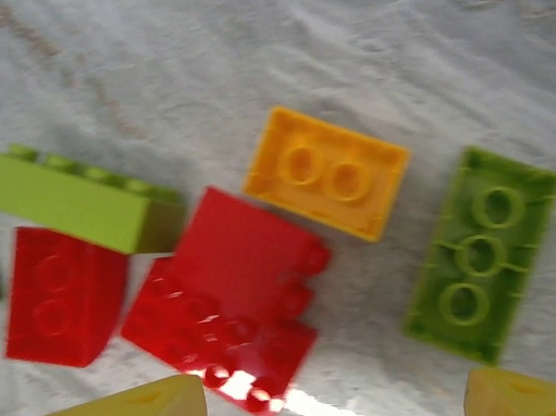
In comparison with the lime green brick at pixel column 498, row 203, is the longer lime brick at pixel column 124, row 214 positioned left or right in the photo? Left.
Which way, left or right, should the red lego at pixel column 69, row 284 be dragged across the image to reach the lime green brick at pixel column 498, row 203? Right.
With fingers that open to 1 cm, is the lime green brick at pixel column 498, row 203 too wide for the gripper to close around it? Yes.
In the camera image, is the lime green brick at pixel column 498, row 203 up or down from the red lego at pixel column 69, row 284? Up.
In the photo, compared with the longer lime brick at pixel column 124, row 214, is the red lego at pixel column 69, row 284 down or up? Down.
